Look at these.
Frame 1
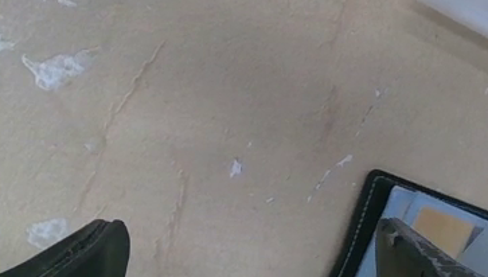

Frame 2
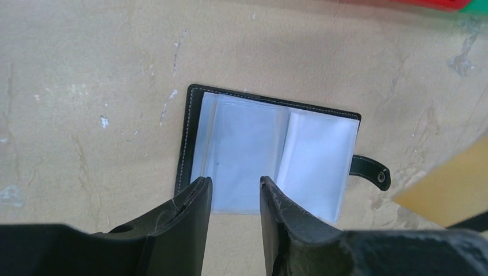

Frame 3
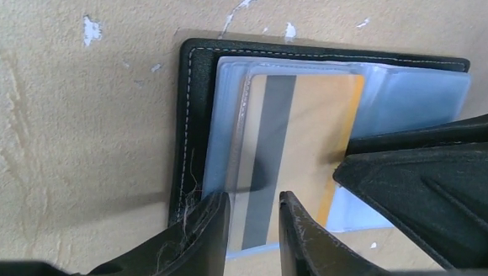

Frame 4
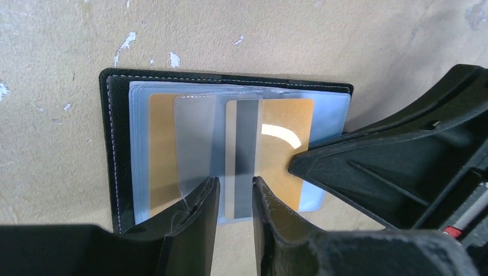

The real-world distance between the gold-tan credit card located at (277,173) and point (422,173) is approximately 0.087 m.
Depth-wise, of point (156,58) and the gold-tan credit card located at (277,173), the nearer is point (156,58).
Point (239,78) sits 0.142 m from the camera.
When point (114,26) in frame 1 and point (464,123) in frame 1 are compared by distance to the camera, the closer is point (114,26) in frame 1.
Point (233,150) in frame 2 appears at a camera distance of 0.202 m.
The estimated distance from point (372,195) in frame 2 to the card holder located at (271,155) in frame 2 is 0.135 m.
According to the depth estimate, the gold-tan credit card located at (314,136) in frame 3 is 0.156 m from the camera.
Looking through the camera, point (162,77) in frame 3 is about 0.129 m away.
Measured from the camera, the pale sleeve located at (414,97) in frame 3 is 0.171 m away.
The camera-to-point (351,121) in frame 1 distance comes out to 0.278 m.
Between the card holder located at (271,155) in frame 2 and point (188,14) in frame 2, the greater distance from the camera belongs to the card holder located at (271,155) in frame 2.
